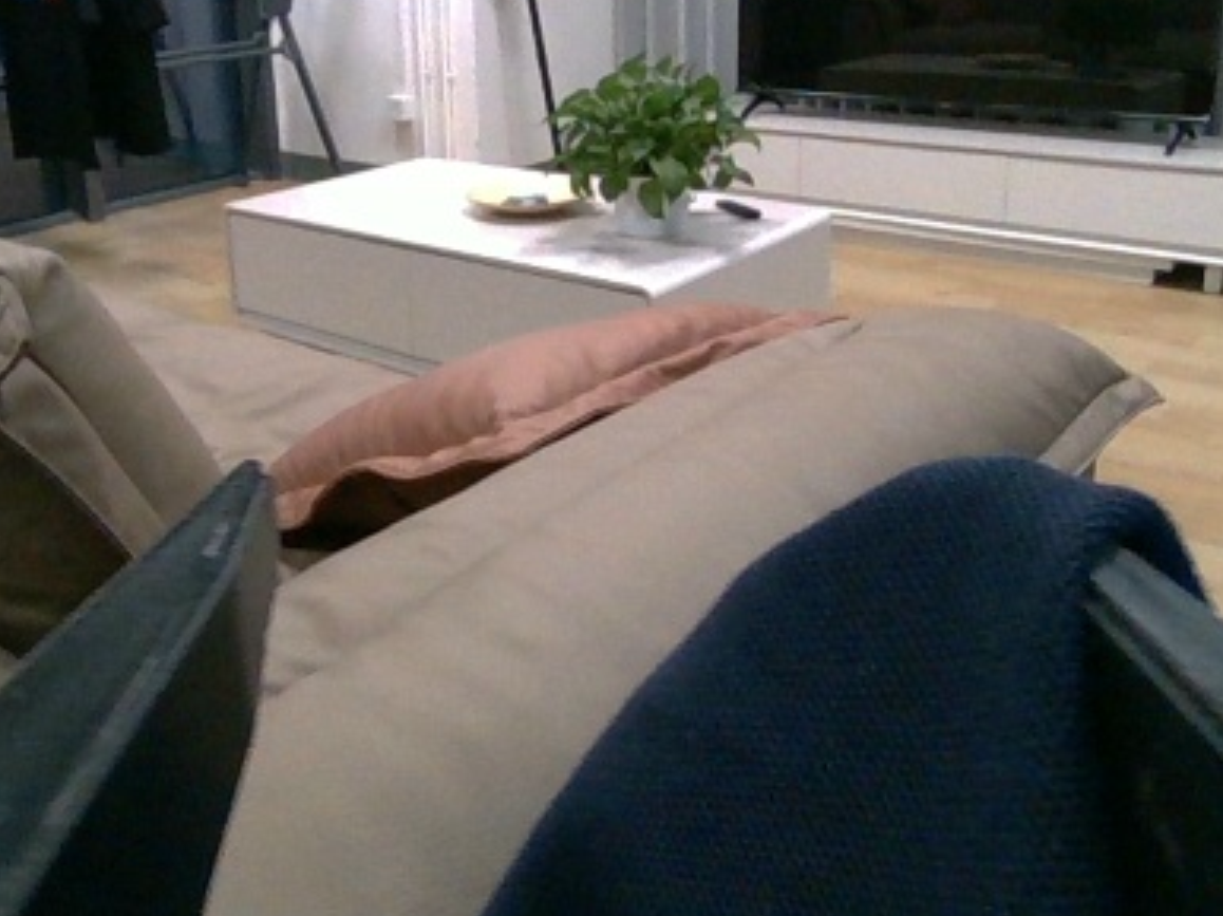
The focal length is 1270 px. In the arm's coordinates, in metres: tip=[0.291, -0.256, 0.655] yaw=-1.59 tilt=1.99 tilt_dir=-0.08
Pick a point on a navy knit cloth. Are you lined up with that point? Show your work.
Navy knit cloth: pixel (879, 765)
Where the gripper would land if lowered vertically: (639, 689)
Offset right in the image ≈ 0.015 m
Offset up in the image ≈ -0.016 m
Image right, in the arm's axes = (cos(yaw), sin(yaw)) = (cos(-1.59), sin(-1.59)) = (-0.019, -1.000)
Image up, in the arm's axes = (-sin(yaw), cos(yaw)) = (1.000, -0.019)
Move = offset right · image right + offset up · image up = 0.015 · (-0.019, -1.000) + (-0.016) · (1.000, -0.019) = (-0.016, -0.015) m
New position = tip + move = (0.291, -0.256) + (-0.016, -0.015) = (0.275, -0.271) m
Distance to move = √((-0.016)² + (-0.015)²) = 0.022 m
Lined up (within 0.02 m)? 0.022 ≥ 0.02, so no
